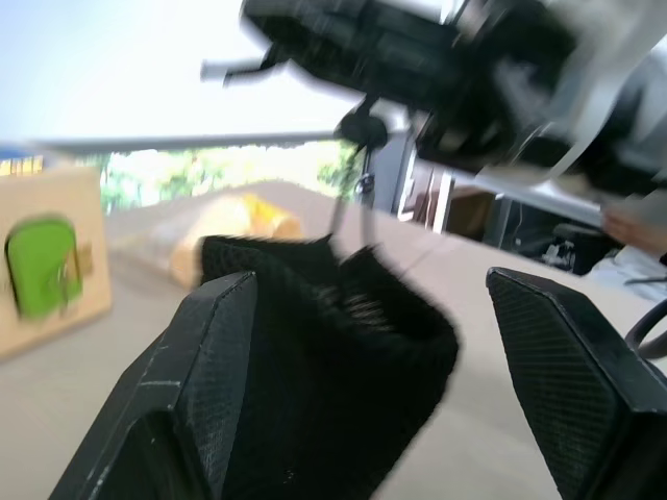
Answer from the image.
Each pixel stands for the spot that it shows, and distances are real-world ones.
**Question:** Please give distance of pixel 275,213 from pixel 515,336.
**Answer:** 40.3 centimetres

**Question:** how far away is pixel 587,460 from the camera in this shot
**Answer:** 6.3 centimetres

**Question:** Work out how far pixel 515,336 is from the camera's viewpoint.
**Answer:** 9.0 centimetres

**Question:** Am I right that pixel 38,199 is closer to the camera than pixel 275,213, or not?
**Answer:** Yes

